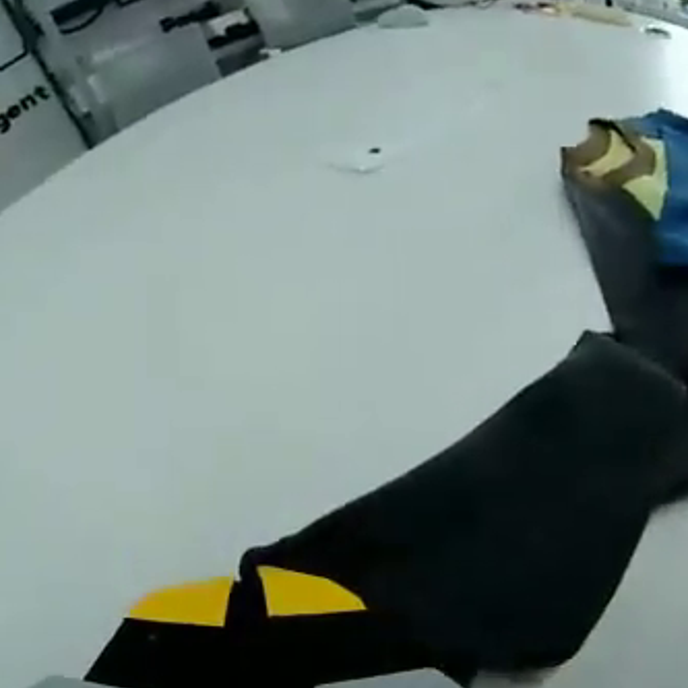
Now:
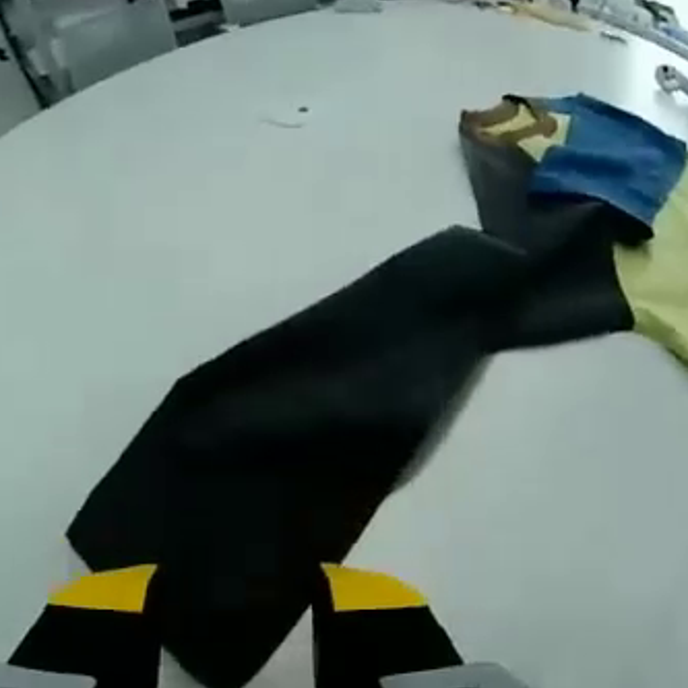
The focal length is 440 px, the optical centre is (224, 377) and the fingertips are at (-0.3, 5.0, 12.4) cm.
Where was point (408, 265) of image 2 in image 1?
[557, 405]
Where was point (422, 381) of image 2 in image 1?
[587, 564]
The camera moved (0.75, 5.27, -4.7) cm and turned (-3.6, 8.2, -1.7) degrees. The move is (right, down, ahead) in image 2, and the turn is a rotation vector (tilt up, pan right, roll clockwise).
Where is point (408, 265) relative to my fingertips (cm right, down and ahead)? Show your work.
Same point in image 1: (557, 405)
Lens distortion: too large to triangulate
Depth ≈ 17.7 cm
Right of the camera ≈ 8.1 cm
Down from the camera ≈ -4.9 cm
Offset = (right, down, depth) − fingertips = (8.1, -4.9, 17.7) − (-0.3, 5.0, 12.4) = (8.4, -9.9, 5.3) cm
Between the fingers? no
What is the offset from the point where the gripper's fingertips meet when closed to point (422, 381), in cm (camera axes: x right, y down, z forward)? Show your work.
Same point in image 1: (587, 564)
Lens distortion: too large to triangulate
Depth ≈ 14.6 cm
Right of the camera ≈ 7.1 cm
Down from the camera ≈ 0.1 cm
Offset = (right, down, depth) − fingertips = (7.1, 0.1, 14.6) − (-0.3, 5.0, 12.4) = (7.4, -4.9, 2.2) cm
Between the fingers? no
